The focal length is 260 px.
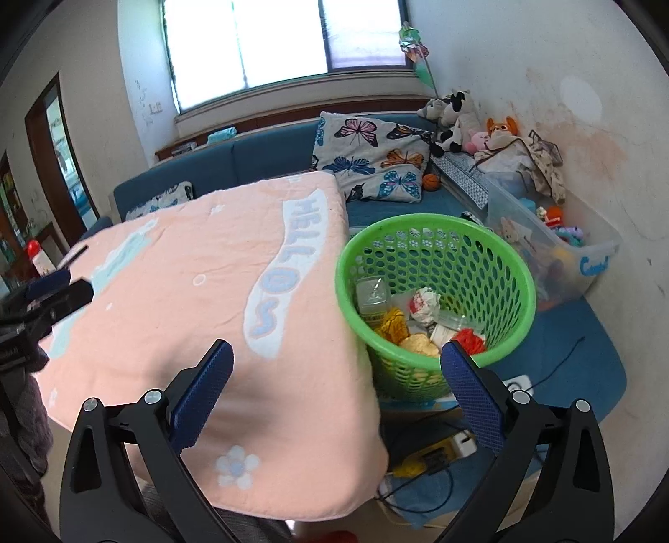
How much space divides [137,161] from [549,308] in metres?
2.335

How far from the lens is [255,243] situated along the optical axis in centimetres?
43.0

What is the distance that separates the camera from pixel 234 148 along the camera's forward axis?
124.2 cm

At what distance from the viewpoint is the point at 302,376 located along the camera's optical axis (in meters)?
0.238

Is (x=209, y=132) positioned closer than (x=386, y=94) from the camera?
Yes

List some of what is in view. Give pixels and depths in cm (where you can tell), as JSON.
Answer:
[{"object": "clear toy box", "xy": [586, 259]}, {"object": "power strip", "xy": [455, 442], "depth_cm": 33.3}, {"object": "crumpled paper ball", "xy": [425, 304], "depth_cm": 41.5}, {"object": "green perforated basket", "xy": [439, 250], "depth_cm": 41.9}, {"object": "red scrap", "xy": [470, 338], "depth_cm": 29.4}, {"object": "clear plastic container", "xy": [371, 294]}]

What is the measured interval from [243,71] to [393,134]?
4.778 ft

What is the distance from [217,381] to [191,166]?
5.182 ft

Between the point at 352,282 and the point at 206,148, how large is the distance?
1.428 m

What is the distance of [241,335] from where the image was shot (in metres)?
0.284

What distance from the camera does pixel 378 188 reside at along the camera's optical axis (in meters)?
1.118

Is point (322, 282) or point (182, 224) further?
point (182, 224)

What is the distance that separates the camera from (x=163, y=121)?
57.45 inches

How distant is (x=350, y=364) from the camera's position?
0.801ft

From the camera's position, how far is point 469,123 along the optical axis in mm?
964

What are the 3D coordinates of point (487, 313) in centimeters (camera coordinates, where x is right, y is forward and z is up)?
(25.0, 37.1, -7.4)

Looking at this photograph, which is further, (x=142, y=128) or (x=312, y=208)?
(x=142, y=128)

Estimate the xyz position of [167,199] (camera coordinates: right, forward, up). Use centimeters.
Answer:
(-100.9, 125.8, 41.6)
